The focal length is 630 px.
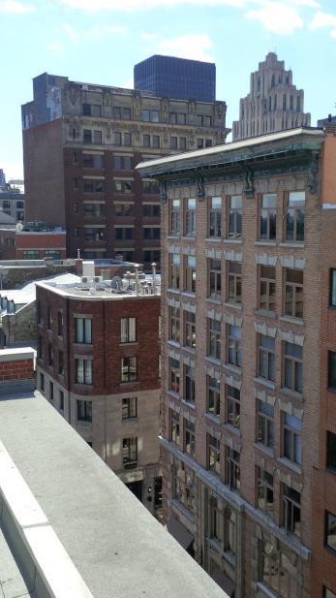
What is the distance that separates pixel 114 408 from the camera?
53.8 meters

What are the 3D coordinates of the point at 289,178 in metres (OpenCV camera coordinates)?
(5.70, -5.65, 29.55)

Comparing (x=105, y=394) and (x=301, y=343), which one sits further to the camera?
(x=105, y=394)

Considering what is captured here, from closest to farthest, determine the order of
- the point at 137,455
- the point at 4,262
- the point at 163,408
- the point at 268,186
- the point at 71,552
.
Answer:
the point at 71,552, the point at 268,186, the point at 163,408, the point at 137,455, the point at 4,262

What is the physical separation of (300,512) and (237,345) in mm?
9451

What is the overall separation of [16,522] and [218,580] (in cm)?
3349

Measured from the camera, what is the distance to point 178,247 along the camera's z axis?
41197mm

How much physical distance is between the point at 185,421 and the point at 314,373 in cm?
1587

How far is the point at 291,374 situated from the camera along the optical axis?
1210 inches

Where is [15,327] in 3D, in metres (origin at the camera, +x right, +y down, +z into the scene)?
(-15.25, 2.80, 62.74)

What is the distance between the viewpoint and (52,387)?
192 feet

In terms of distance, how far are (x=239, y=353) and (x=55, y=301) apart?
80.3ft

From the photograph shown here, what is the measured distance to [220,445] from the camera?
3780 cm

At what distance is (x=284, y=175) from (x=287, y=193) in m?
0.83

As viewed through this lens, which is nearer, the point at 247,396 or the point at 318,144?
the point at 318,144

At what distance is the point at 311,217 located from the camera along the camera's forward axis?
27854 millimetres

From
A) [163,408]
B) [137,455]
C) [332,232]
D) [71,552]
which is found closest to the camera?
[71,552]

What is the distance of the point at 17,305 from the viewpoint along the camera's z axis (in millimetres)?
63854

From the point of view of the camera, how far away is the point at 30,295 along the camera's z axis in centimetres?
6803

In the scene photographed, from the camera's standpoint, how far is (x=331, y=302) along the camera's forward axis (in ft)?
89.1

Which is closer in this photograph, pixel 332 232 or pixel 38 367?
pixel 332 232

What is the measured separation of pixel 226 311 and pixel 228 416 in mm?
6315

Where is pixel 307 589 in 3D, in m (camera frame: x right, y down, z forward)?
(6.66, 13.87, 30.10)
